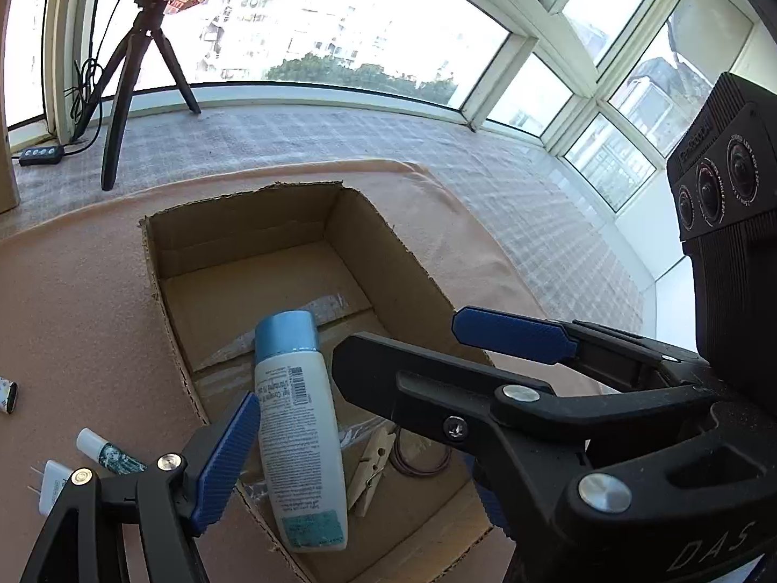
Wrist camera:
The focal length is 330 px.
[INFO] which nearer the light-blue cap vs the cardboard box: light-blue cap
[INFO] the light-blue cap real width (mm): 40
